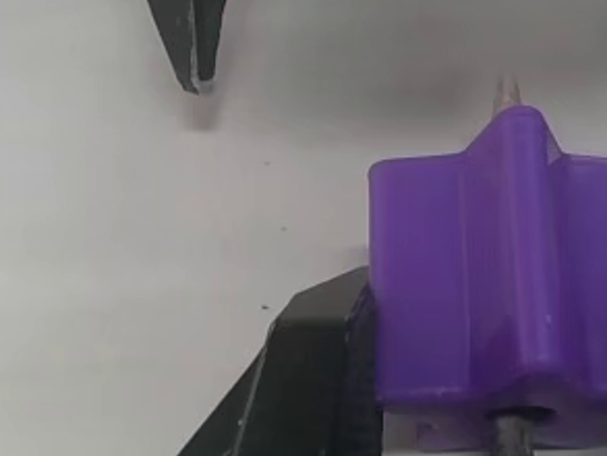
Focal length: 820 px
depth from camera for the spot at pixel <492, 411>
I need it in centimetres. 8.2
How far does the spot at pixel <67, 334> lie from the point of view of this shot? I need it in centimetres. 11.2
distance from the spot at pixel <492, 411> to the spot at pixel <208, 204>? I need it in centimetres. 5.4
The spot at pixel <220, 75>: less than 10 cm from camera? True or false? false
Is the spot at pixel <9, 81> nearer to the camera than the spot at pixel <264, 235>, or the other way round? spot at pixel <264, 235>
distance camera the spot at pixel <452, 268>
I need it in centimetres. 8.6
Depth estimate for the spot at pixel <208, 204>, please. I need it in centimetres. 12.0
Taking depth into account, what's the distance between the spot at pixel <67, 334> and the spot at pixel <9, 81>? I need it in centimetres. 4.7
